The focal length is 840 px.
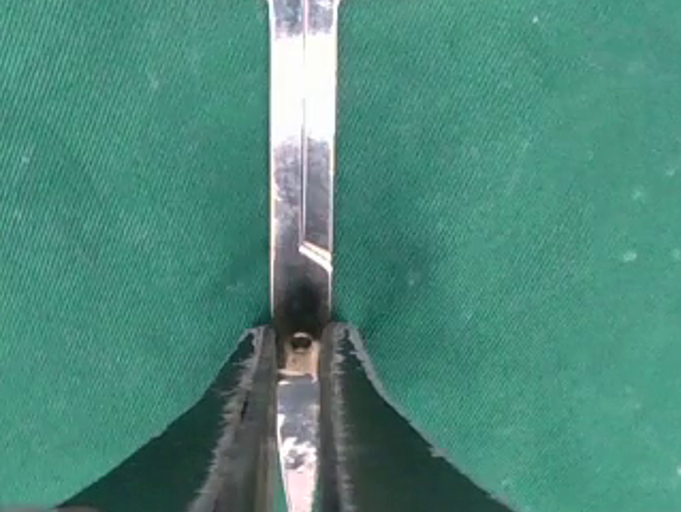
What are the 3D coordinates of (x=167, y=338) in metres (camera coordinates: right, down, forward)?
(-0.030, 0.014, 0.148)

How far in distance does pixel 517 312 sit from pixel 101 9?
8.6 cm

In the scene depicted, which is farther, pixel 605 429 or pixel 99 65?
pixel 605 429

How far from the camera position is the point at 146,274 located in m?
0.143

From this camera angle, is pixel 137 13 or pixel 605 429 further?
pixel 605 429

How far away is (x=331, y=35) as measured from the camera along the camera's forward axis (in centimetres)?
12.5

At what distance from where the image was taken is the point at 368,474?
84 millimetres

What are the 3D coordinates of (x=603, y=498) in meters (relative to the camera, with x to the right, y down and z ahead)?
(0.052, 0.047, 0.166)

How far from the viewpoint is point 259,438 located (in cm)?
9.5

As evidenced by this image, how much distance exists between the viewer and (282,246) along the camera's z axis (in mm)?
140

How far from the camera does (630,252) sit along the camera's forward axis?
0.143 metres

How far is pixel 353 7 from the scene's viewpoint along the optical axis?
12.4cm

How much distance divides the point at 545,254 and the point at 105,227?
74 mm

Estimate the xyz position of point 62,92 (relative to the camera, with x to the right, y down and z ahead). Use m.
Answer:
(-0.044, -0.026, 0.129)

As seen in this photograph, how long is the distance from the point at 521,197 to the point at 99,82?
7.1 cm

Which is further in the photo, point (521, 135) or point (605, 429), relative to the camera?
point (605, 429)

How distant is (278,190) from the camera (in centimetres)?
13.6

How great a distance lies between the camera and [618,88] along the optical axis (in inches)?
5.12

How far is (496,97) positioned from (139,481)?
8.0 cm

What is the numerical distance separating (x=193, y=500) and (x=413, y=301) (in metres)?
0.075

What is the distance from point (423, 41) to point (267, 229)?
1.58 inches
